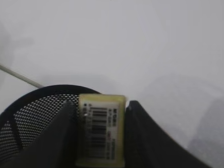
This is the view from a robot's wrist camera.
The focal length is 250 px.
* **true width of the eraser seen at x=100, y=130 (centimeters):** 1.8
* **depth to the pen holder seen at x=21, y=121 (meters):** 0.158
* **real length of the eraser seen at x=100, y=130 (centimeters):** 3.1
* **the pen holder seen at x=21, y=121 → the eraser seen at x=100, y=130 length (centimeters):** 7.2
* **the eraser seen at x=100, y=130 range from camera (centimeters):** 10.8
